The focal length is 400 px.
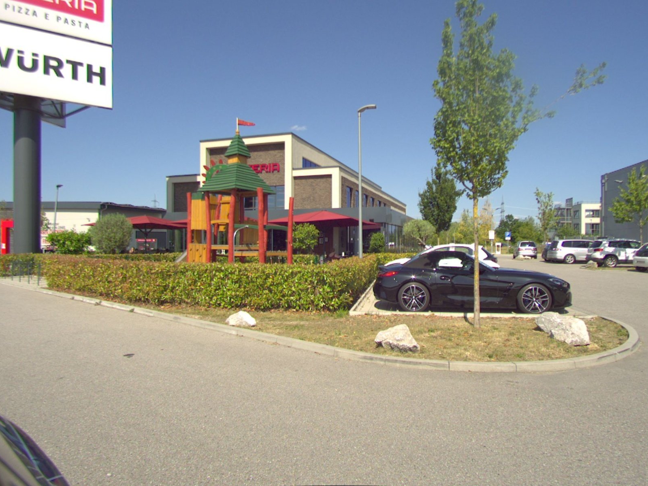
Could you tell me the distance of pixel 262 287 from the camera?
29.9ft

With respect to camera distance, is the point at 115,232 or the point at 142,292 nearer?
the point at 142,292

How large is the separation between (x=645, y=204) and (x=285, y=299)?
21090mm

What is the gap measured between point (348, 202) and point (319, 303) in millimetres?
23242

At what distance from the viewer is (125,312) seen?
32.0 feet

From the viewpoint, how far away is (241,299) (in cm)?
924

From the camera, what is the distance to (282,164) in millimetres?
30287

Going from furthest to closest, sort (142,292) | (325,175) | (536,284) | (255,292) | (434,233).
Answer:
(325,175) > (434,233) > (142,292) > (255,292) > (536,284)

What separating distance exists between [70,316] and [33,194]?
1773cm

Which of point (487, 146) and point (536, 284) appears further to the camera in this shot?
point (536, 284)

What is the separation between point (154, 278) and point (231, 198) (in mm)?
3734

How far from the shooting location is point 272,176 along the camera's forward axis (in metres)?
30.6

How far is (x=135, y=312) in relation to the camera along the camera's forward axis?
9436mm

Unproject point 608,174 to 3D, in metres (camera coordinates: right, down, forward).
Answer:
(22.27, -5.22, 30.56)

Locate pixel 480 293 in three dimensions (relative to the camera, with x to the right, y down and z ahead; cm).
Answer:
(263, 82, 665)

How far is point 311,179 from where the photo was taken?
96.5ft

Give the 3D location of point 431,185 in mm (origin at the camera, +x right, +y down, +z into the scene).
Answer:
(6461, -3370, 23903)

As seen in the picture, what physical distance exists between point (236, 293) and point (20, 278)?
1804 centimetres

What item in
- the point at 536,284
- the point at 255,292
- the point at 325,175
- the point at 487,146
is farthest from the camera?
the point at 325,175

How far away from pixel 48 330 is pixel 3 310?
406cm

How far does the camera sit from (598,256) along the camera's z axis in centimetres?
2270

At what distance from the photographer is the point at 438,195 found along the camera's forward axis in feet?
76.5

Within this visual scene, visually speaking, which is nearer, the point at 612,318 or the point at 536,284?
the point at 612,318
